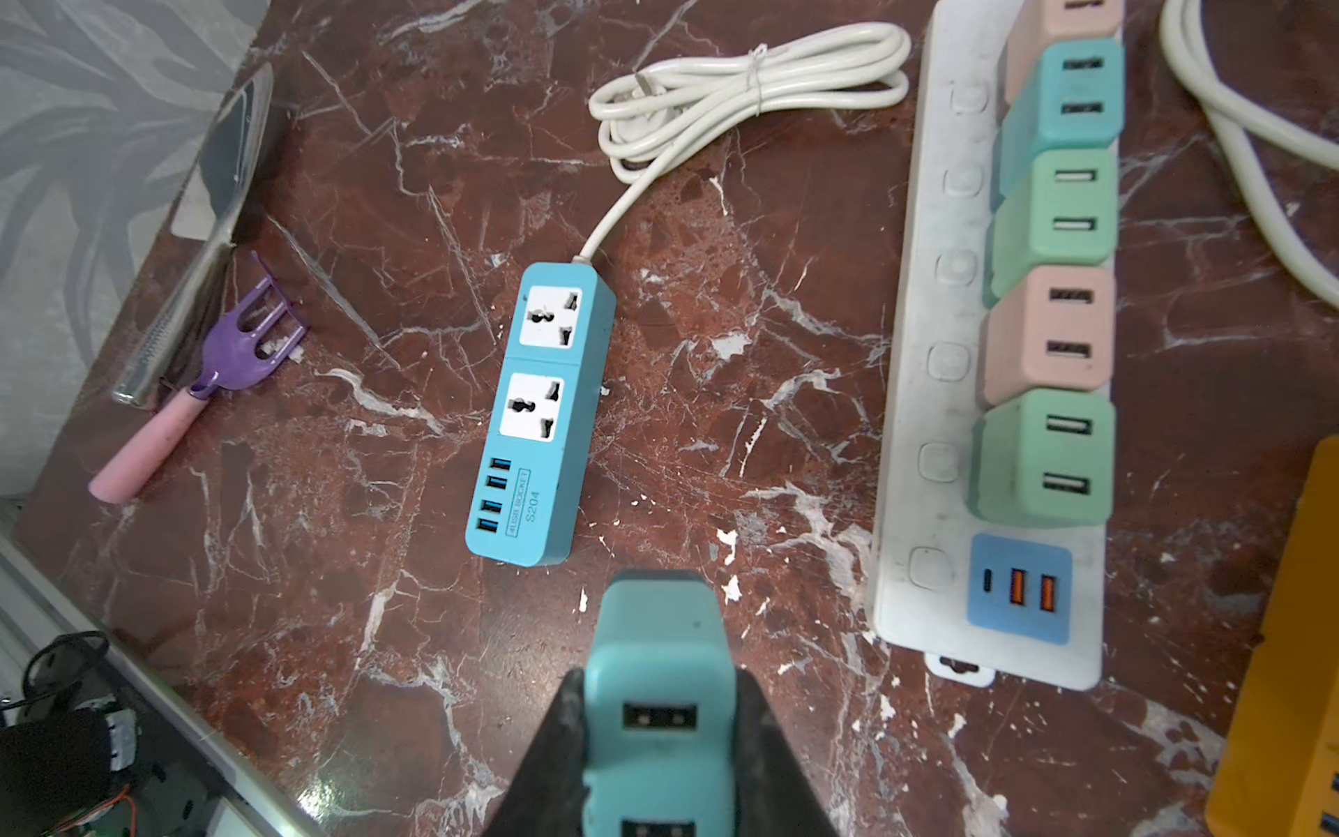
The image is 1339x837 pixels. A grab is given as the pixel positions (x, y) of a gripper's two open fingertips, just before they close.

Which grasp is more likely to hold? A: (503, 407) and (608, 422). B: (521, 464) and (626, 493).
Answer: A

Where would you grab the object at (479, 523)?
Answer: [[496, 381], [628, 396]]

